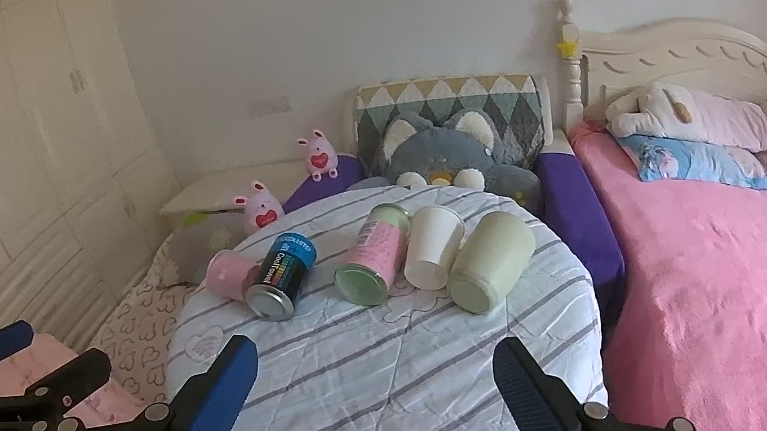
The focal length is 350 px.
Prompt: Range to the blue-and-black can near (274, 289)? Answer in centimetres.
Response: 38.9 cm

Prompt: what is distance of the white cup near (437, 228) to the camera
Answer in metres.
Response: 0.410 m

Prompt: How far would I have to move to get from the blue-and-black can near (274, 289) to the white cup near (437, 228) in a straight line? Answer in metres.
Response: 0.204 m

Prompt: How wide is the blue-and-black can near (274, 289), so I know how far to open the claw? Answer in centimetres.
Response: 5.7 cm

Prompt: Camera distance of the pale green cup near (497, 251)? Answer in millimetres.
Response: 351 mm

